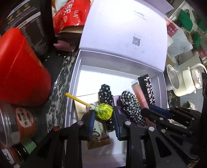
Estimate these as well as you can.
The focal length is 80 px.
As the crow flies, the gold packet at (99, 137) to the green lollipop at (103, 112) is 5.3 cm.
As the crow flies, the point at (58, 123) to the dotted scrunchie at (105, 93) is 12.4 cm.
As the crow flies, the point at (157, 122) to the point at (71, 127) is 12.5 cm.
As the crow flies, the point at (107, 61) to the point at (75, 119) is 14.1 cm.
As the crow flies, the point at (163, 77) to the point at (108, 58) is 16.0 cm.
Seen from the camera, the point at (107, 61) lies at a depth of 16.6 cm.
